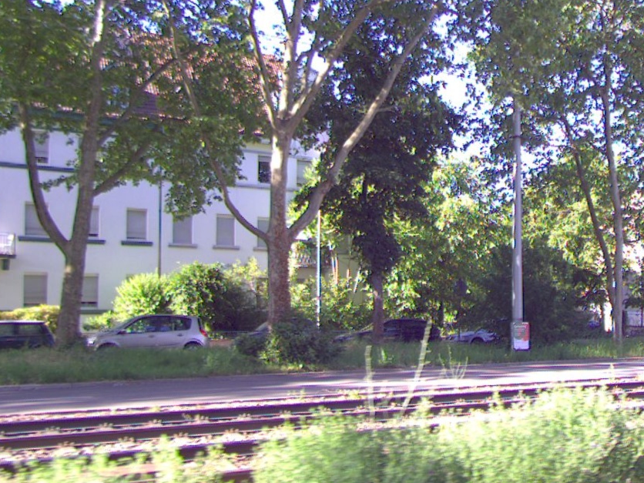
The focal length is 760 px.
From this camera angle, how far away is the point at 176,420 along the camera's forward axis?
9654 mm

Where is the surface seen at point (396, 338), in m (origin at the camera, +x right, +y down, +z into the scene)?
(2.47, 3.08, 24.90)

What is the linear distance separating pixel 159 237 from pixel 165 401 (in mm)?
29241

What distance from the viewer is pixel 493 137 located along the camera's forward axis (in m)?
34.7

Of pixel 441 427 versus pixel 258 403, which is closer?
pixel 441 427

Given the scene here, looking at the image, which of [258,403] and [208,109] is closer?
[258,403]

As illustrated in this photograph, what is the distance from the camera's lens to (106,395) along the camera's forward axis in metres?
12.8

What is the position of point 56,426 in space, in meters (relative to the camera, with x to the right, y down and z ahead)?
(-3.02, 2.07, 9.19)

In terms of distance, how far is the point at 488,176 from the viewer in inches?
1391

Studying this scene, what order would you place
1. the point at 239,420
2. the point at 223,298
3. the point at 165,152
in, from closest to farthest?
the point at 239,420
the point at 165,152
the point at 223,298

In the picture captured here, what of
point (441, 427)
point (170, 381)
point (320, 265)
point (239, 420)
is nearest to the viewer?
point (441, 427)

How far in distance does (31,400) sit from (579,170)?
2798 cm

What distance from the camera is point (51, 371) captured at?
17978 millimetres

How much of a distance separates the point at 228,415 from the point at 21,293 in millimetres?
30912

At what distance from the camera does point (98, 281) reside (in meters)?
39.3

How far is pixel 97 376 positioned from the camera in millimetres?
18147

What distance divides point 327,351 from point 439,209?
22.1 metres

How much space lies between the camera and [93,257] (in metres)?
39.2

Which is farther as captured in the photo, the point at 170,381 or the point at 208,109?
the point at 208,109

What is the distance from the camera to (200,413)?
433 inches

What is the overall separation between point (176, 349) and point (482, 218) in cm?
2665

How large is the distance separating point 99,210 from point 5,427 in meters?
30.4

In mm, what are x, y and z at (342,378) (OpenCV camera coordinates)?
(436, 2688, 15442)
